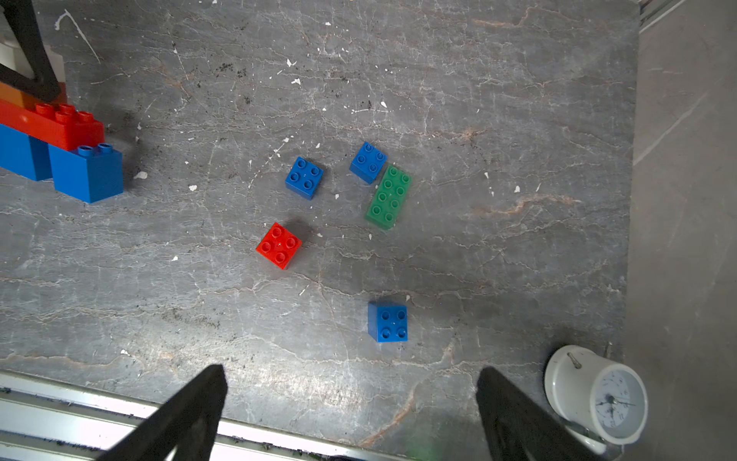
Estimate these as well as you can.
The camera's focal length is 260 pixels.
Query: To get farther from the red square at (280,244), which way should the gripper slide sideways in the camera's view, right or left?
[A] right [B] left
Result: [A]
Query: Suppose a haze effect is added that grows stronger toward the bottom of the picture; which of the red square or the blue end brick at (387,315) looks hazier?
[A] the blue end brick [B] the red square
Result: [A]
